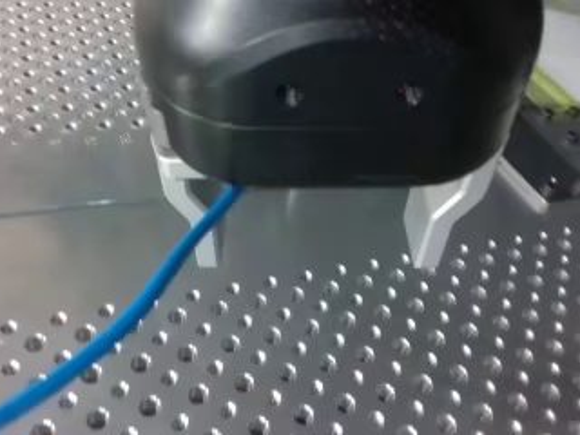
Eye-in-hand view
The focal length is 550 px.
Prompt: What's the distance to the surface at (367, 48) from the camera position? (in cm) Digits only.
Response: 7.3

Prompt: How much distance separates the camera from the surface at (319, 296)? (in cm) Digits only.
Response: 27.7

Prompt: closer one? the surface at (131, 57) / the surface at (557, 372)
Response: surface at (557, 372)

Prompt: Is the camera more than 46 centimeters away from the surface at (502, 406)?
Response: no

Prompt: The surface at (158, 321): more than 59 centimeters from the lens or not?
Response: no

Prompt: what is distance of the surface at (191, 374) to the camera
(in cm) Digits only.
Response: 23.2

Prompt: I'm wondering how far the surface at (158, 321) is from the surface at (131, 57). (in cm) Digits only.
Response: 23.3

